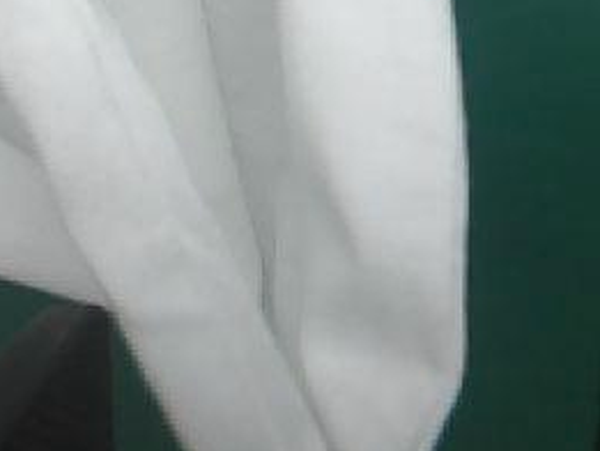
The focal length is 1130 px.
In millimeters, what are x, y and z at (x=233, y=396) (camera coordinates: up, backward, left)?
(-18, -121, 7)

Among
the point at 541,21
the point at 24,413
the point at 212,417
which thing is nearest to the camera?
the point at 24,413

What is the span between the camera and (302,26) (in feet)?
0.42

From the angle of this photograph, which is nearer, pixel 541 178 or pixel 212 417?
pixel 212 417

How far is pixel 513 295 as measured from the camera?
172mm

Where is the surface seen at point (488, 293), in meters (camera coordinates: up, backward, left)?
(-0.010, -0.173, -0.029)

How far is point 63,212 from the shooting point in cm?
11.7

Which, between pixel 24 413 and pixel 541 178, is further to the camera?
pixel 541 178

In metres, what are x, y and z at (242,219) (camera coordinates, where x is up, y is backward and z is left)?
(0.001, -0.166, 0.008)

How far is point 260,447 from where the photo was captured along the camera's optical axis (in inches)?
4.83

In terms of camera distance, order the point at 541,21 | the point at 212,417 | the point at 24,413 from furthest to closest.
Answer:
the point at 541,21 > the point at 212,417 > the point at 24,413

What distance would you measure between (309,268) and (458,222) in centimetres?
1.8

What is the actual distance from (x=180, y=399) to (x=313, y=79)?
38 mm

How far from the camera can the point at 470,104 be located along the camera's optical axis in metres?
0.16

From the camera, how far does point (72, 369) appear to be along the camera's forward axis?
10.8cm

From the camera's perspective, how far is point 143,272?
0.385ft

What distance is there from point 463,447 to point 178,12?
0.269 feet

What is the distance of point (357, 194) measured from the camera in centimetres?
12.7

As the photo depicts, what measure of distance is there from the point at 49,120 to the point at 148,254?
0.02 metres

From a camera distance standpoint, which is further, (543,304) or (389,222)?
(543,304)

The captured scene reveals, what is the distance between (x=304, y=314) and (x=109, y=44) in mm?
38

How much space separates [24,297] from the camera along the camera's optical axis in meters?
0.18

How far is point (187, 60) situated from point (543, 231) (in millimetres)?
58
